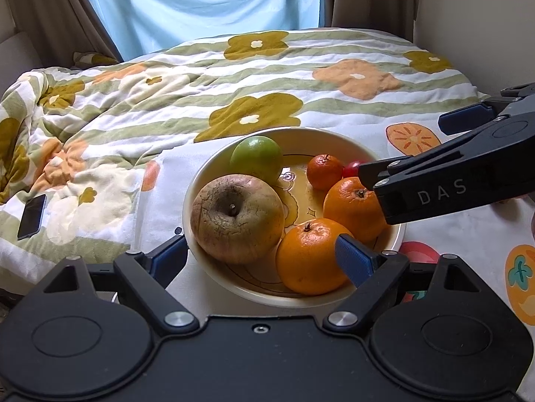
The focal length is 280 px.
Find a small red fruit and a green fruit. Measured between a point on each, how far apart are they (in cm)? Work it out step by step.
Small red fruit: pixel (324, 168), depth ≈ 25.8 cm
Green fruit: pixel (258, 155), depth ≈ 25.6 cm
Gap across the image ≈ 6.4 cm
Depth gap = 25.8 − 25.6 = 0.2 cm
Straight-line distance = √(gap across the image² + depth gap²) = √(6.4² + 0.2²) = 6.4 cm
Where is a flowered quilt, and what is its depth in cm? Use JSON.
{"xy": [79, 138], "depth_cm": 74.4}
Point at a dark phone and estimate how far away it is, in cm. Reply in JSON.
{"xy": [29, 227], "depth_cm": 48.3}
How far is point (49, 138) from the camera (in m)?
0.691
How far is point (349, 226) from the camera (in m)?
0.207
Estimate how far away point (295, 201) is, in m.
0.268
